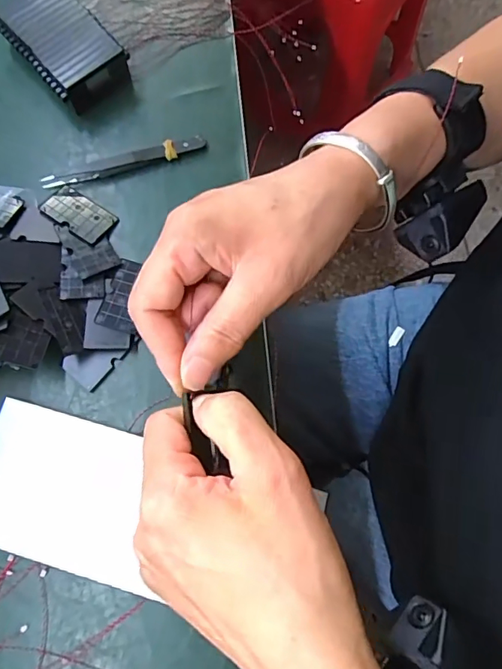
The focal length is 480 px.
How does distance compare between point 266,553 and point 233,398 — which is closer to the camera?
point 266,553

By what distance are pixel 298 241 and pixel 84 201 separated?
18.9 cm

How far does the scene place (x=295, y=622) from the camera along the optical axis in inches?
6.63

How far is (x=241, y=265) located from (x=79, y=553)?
0.192 meters

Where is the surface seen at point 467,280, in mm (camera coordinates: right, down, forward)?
(163, -42, 373)

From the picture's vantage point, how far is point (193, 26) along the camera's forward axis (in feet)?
1.192

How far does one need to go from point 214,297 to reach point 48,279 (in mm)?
141

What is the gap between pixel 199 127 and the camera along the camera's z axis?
34.5 cm

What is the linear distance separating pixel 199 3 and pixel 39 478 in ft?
1.198

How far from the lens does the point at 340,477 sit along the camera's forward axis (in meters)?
0.480

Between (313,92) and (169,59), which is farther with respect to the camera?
(313,92)

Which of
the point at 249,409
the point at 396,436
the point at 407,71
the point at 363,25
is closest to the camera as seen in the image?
the point at 249,409

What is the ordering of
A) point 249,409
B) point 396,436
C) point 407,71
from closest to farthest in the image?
point 249,409
point 396,436
point 407,71

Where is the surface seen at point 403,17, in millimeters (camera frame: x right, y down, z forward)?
(322, -672, 1013)

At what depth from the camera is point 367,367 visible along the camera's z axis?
46.6 cm

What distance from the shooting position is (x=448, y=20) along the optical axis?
125.3 centimetres

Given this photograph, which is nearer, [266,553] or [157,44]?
[266,553]

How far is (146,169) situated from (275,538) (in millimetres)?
262

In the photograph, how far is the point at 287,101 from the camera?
1.353 ft

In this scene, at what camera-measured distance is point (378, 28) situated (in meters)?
0.909

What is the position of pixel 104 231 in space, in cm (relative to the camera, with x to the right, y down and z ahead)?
(-10.1, -7.1, 32.3)

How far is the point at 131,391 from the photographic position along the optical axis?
301 millimetres

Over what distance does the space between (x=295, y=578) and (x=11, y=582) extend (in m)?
0.193
